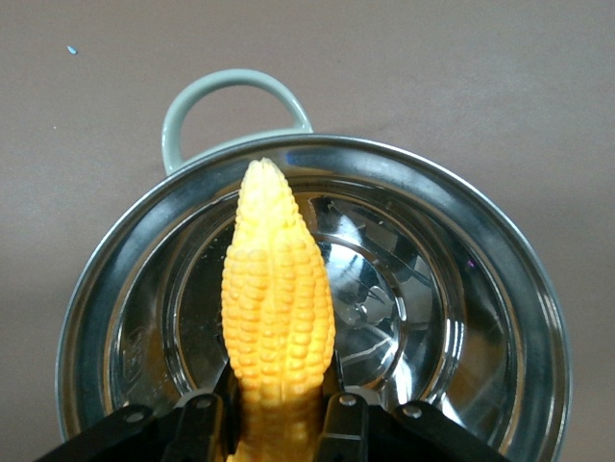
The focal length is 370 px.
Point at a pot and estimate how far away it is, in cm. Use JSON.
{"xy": [449, 321], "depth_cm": 22.8}
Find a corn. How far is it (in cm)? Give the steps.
Location: (279, 327)
Edges: (222, 310), (332, 310)
Size in the image = 332 - 222 = 110 px
True size ≈ 3.8 cm
Depth = focal length · true size / size in the image = 370 · 3.8 / 110 = 12.8 cm
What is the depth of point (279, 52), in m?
0.28
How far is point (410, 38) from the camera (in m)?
0.28
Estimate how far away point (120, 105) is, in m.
0.28
